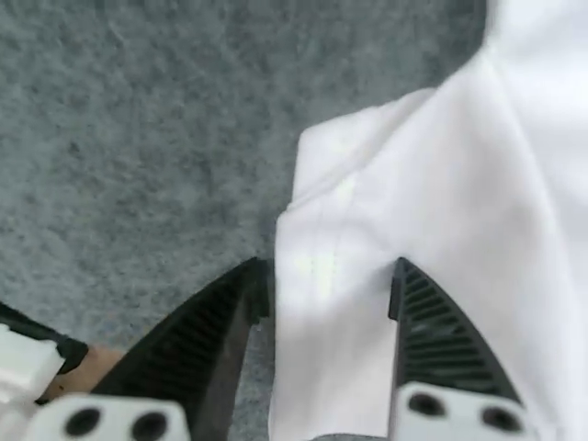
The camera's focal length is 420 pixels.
### depth from camera for the point at 365,144
A rough figure will do. Tell me briefly.
Around 103 millimetres.

### Can you measure the point at 433,73 to the point at 474,179? A rough figure will do. Tell me briefly.
approx 29 millimetres

### Depth reading at the point at 474,179? A rough figure will do. Tell me briefly.
It's about 106 millimetres away.

### Estimate the distance from the camera to the point at 433,73. A rough figure will do. Tell me briefly.
It's 94 millimetres away.

